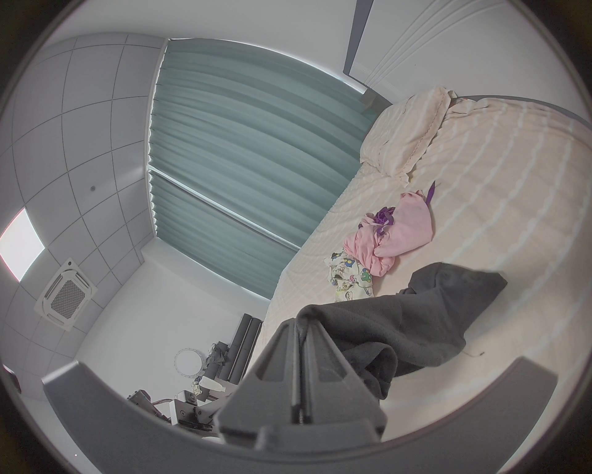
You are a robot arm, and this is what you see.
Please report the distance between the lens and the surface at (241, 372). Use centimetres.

188.1 cm

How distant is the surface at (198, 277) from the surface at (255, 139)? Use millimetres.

2613 mm

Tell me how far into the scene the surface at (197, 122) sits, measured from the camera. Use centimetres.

134.5 cm

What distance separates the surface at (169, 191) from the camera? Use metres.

1.974 m

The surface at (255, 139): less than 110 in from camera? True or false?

true

